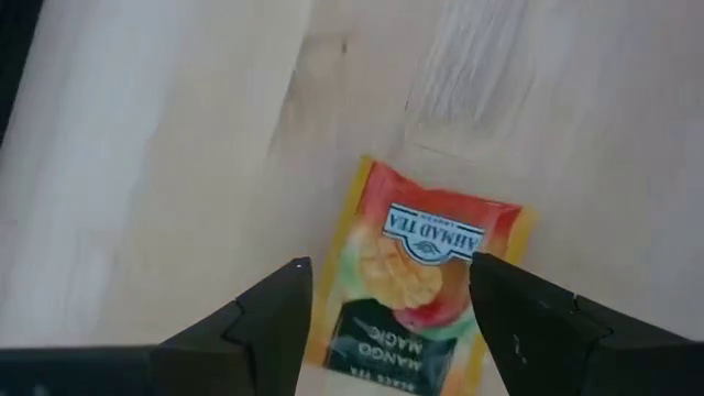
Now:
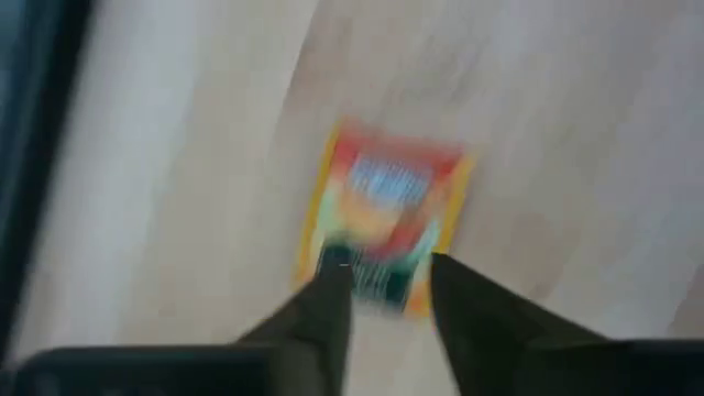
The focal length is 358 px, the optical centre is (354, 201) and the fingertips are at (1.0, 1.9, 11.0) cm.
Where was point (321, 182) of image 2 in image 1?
[341, 230]
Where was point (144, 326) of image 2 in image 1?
out of view
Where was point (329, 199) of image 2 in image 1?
[351, 252]
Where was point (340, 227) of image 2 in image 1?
[364, 289]
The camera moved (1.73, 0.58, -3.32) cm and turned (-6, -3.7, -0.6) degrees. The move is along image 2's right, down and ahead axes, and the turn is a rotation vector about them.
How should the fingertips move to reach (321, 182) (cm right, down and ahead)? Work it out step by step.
Match in image 1: (341, 230)
Lens distortion: small
With the camera's turn undone = (341, 230) rotated by (6, 3.7, 0.6) degrees = (364, 192)
Disparity in x = 364 - 321 = 43 px
Pixels from centre = 364 - 354 = 10 px
Depth = (focal length * move right - pixels from centre * move ahead) / disparity = (358 * 1.73 - 10 * (-3.32)) / 43 = (619.34 - (-33.2)) / 43 = 652.54 / 43 = 15.2 cm
Right of the camera = (x - centre x) * depth / focal length = (321 - 354) * 15.2 / 358 = -1.4 cm
Down from the camera = (y - centre y) * depth / focal length = (182 - 201) * 15.2 / 358 = -0.8 cm
Offset = (right, down, depth) - fingertips = (-1.4, -0.8, 15.2) - (1.0, 1.9, 11.0) = (-2.4, -2.7, 4.2) cm
Between the fingers? no
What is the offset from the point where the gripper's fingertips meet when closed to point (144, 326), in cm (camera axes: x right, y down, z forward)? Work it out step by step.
Match in image 1: out of view, so can't triangulate
Estimated depth ≈ 18.4 cm
Right of the camera ≈ -11.0 cm
Down from the camera ≈ 6.5 cm
Offset = (right, down, depth) - fingertips = (-11.0, 6.5, 18.4) - (1.0, 1.9, 11.0) = (-12.0, 4.6, 7.4) cm
Between the fingers? no
